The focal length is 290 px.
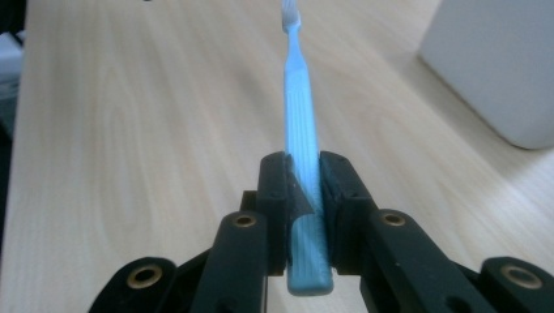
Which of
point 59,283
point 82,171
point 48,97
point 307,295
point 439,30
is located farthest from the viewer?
point 439,30

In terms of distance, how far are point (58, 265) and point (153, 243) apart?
4.8 cm

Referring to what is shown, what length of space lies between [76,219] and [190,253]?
2.77 inches

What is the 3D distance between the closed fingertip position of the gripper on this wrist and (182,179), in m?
0.100

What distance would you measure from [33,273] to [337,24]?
328 millimetres

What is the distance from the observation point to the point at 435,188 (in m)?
0.194

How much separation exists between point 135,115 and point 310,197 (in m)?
0.178

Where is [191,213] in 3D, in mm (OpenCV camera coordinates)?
(-51, 34, 170)

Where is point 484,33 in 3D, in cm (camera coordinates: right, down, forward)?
(15.9, -9.5, 21.6)

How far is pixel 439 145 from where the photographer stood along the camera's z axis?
0.218 metres

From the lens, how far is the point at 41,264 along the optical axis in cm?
14.8

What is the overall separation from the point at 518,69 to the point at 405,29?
5.68 inches

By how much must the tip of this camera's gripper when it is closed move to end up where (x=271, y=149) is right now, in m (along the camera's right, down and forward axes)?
(-0.013, -0.012, 0.091)

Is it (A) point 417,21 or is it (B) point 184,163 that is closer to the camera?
(B) point 184,163

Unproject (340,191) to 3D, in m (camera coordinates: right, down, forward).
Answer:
(0.017, 0.009, 0.074)

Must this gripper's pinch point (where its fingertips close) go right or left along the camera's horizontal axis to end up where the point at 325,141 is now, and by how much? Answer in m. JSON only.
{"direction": "right", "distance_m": 0.028}

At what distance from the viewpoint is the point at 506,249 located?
17.2cm

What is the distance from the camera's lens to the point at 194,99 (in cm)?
22.7

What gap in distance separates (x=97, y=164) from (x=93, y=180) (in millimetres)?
12

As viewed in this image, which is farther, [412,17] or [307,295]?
[412,17]

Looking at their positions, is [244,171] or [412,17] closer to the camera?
[244,171]

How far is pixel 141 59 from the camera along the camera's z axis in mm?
251

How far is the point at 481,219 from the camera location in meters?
0.182

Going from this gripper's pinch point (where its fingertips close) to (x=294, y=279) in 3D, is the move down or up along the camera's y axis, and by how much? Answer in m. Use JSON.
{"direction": "down", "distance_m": 0.025}

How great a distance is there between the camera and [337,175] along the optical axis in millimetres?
81

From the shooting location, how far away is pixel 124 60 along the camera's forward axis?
0.817 feet

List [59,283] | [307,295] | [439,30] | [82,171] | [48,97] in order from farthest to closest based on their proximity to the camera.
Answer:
[439,30], [48,97], [82,171], [59,283], [307,295]
